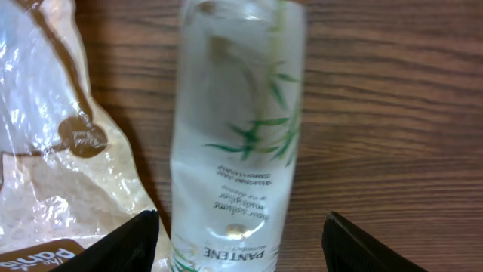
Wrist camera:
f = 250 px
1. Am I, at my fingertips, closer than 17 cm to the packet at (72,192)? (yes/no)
Yes.
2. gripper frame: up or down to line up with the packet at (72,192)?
Down.
